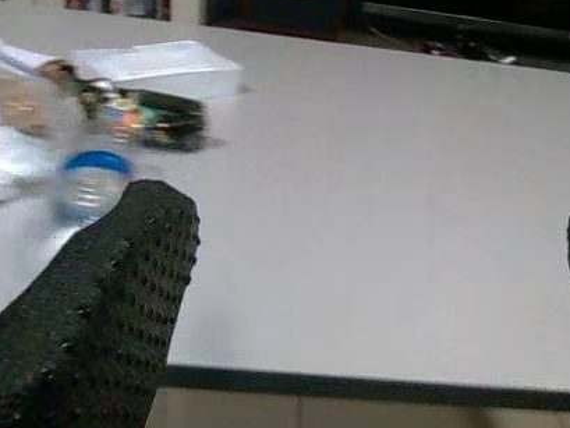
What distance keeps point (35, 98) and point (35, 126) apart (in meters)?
0.033

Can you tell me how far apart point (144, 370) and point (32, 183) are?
13.79 inches

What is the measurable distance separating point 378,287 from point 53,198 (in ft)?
0.741

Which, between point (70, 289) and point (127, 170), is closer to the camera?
point (70, 289)

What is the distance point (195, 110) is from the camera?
1.572 feet

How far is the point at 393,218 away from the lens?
439 mm

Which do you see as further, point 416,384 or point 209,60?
point 209,60

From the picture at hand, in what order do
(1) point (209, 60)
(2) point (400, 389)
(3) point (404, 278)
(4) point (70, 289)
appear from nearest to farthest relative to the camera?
(4) point (70, 289), (2) point (400, 389), (3) point (404, 278), (1) point (209, 60)

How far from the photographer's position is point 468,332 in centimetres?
33.9

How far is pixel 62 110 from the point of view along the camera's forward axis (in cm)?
46.1

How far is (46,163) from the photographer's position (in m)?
0.389

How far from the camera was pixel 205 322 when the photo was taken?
324mm

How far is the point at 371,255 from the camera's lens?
0.394 m

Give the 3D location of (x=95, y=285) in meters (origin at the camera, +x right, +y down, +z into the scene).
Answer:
(-0.022, 0.008, 0.069)

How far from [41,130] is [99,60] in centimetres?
16.4

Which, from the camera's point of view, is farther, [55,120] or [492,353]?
[55,120]

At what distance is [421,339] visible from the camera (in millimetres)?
331

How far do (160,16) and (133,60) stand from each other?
0.816 meters

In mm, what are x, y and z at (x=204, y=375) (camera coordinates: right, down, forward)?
(-40, 80, 297)

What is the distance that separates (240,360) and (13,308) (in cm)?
24.5

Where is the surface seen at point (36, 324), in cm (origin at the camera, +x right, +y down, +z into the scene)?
(-2.7, 1.2, 6.5)

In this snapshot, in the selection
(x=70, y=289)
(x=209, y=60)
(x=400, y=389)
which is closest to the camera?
(x=70, y=289)

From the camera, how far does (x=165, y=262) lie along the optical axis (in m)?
0.087
